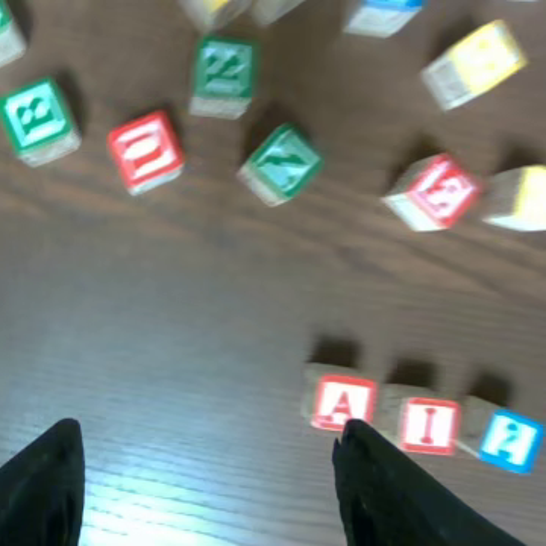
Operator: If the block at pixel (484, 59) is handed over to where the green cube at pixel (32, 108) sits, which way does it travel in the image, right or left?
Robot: left
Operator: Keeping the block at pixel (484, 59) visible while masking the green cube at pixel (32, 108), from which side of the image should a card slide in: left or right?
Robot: left
